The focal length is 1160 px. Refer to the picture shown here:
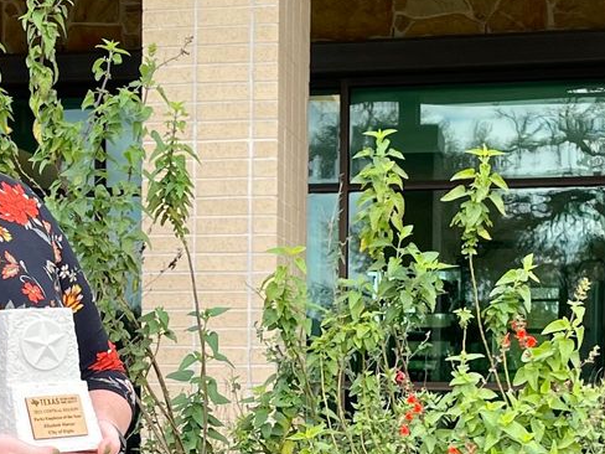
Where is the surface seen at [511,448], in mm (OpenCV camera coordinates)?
(373, 398, 2115)

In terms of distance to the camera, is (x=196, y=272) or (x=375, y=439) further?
(x=196, y=272)

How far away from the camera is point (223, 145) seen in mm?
4973

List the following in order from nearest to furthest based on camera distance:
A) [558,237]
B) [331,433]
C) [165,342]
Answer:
[331,433]
[165,342]
[558,237]

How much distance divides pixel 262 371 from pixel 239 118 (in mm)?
1080

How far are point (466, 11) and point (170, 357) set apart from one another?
373 cm

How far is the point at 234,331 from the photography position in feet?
16.1

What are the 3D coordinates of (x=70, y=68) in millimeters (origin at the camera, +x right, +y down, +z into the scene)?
(-1583, -1078, 7884)

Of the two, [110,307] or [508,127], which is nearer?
[110,307]

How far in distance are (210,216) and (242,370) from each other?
2.18 ft

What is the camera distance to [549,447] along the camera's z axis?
2.19 meters

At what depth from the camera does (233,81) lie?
16.4 feet

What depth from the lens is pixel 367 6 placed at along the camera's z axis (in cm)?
774

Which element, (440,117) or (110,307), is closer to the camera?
(110,307)

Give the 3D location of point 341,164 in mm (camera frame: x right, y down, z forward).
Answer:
(256, -417, 7875)

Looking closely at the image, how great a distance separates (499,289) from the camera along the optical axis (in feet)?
8.37

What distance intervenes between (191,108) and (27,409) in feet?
12.0

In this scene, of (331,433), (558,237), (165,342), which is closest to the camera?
(331,433)

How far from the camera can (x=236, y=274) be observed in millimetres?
4943

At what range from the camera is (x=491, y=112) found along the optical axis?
7748mm

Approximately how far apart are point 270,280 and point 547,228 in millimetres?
5096

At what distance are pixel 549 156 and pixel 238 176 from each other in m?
3.26

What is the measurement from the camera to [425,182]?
25.4ft
